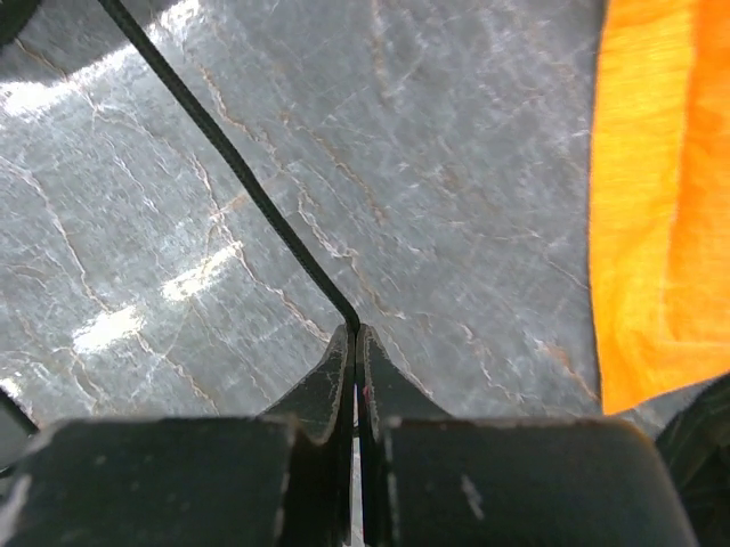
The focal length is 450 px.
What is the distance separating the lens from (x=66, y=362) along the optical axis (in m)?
0.225

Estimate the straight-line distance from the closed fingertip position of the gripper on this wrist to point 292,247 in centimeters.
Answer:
9.7

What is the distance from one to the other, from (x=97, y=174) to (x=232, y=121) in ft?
0.221

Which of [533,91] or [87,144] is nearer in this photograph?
[87,144]

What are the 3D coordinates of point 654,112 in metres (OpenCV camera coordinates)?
(0.154, -0.086, 0.233)

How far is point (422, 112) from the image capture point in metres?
0.228

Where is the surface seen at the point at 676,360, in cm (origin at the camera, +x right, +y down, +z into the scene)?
(20.2, 5.5, 28.3)

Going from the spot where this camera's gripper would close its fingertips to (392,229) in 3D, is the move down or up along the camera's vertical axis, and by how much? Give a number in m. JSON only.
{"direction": "up", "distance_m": 0.045}

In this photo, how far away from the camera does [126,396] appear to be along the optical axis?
235 millimetres

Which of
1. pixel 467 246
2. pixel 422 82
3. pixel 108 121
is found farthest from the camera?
pixel 467 246

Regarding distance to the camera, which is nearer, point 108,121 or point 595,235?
point 108,121

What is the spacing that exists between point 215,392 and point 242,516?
0.231 metres

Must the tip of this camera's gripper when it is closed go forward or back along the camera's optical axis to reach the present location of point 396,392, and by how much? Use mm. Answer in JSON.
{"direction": "back", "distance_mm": 60}

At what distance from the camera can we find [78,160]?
204 mm

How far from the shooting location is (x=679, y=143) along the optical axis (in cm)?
23.6

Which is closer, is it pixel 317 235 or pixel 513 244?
pixel 317 235

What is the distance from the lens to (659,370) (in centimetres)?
28.9

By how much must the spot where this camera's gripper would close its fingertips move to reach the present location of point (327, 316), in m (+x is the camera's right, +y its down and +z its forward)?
(-0.017, 0.002, 0.096)

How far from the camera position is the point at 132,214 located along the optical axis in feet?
0.703

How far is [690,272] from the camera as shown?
0.255 m

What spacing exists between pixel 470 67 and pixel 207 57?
0.129 meters

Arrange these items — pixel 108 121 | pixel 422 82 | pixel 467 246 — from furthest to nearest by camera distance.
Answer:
pixel 467 246, pixel 422 82, pixel 108 121

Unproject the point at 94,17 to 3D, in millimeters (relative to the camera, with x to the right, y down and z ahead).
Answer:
(-117, -112, 191)

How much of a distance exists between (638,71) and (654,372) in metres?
0.186

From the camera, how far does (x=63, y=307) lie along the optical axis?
218mm

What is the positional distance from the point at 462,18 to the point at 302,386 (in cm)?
20.6

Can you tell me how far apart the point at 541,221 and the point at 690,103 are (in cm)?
9.2
